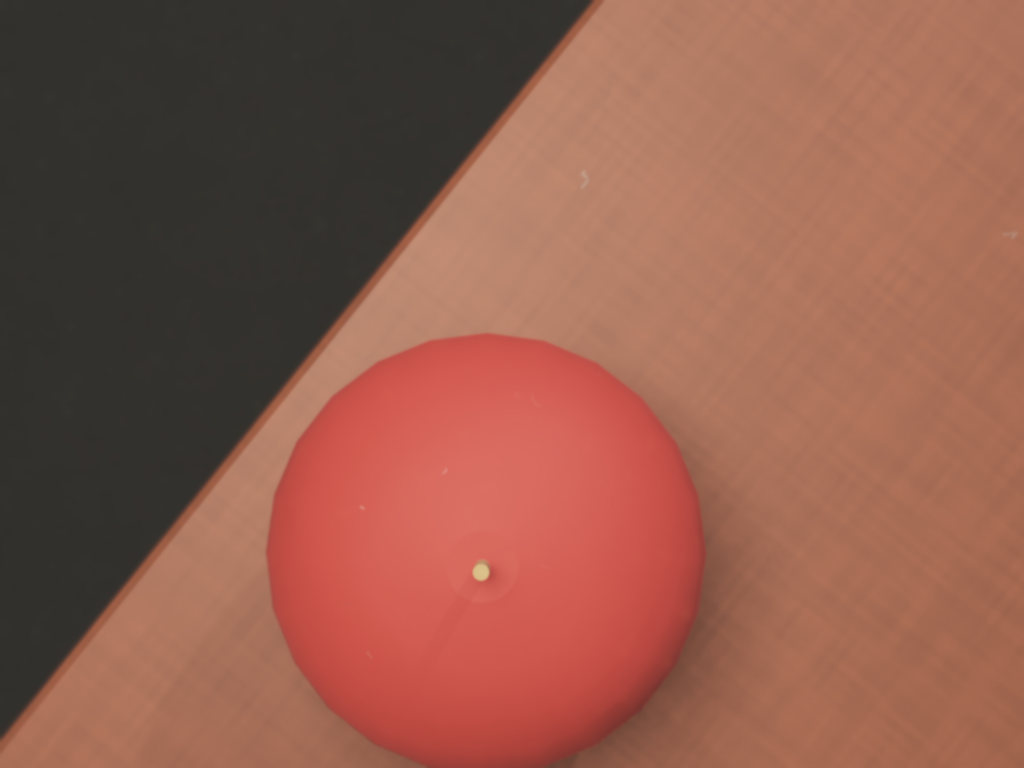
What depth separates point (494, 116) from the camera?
3.780ft

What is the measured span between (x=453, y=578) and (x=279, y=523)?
3.9 centimetres

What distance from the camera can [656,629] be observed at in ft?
0.85

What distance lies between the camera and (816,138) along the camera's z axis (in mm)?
324

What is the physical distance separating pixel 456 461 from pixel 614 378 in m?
0.04

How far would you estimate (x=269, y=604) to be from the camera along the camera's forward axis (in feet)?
1.05

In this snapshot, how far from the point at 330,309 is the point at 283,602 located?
0.89 m

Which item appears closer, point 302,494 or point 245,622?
point 302,494

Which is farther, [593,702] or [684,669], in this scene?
[684,669]

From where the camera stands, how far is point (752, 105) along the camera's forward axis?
0.32 metres

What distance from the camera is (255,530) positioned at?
0.32m

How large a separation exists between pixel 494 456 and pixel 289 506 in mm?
40

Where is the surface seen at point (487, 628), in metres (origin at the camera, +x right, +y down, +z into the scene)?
(-0.004, 0.040, 0.247)

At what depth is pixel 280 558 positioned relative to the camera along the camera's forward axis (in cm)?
26.5

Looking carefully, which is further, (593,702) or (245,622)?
(245,622)

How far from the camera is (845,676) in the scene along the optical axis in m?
0.32

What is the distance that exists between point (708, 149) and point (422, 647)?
0.13 meters

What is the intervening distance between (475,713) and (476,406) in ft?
0.17

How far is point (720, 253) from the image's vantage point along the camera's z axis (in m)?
0.32

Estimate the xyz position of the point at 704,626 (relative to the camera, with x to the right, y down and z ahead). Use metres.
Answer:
(0.041, 0.051, 0.320)

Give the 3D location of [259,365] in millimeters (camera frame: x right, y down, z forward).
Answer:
(-191, -14, 1145)
